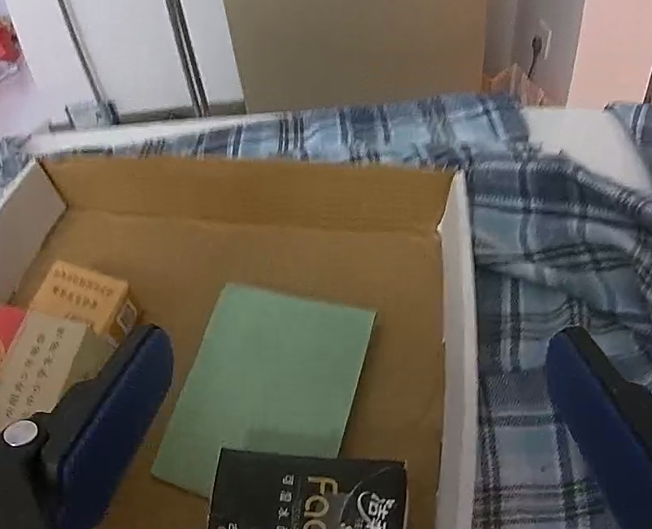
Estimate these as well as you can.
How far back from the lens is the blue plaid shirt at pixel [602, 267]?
around 8.2 inches

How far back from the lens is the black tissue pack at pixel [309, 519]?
around 5.8 inches

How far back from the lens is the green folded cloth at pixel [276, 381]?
around 7.9 inches

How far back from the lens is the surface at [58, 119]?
around 66.6 inches

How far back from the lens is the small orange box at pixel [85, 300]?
around 8.5 inches

